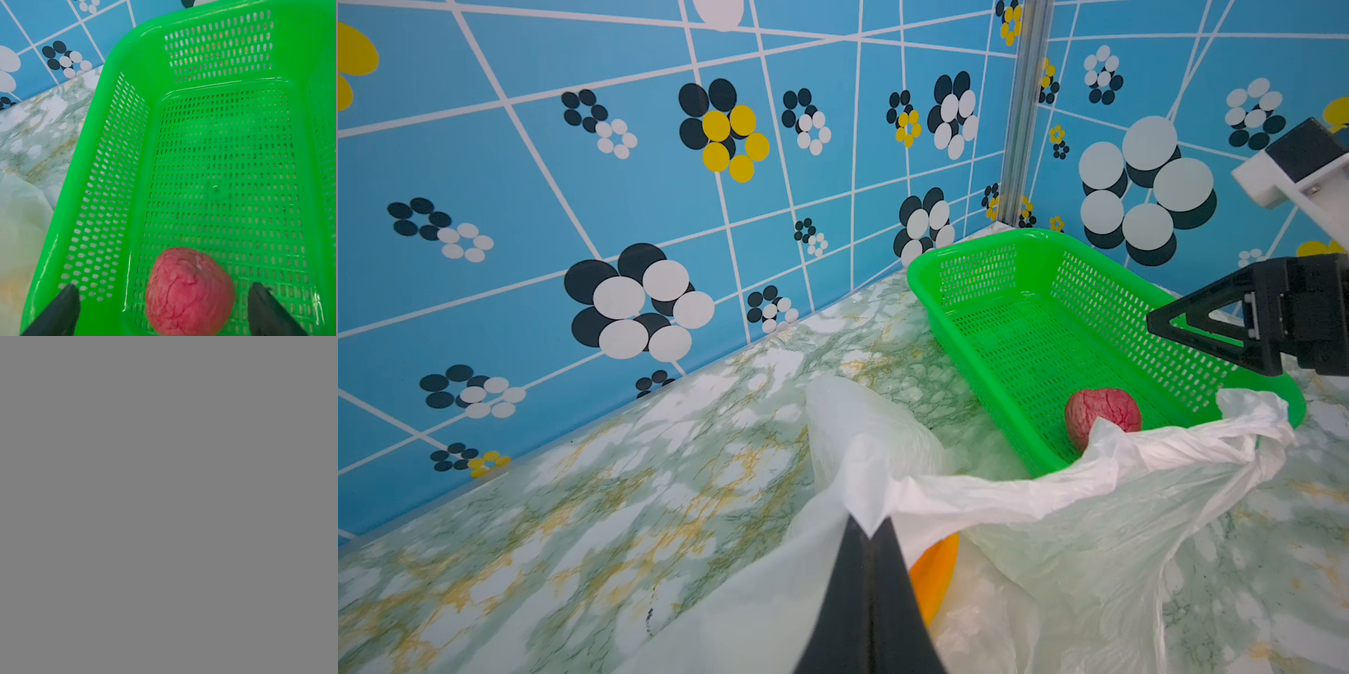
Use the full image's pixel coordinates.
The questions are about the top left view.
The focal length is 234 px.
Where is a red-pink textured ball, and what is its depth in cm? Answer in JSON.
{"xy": [189, 296], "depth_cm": 17.3}
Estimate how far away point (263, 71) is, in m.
0.31
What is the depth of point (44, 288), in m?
0.19
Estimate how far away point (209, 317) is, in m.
0.17
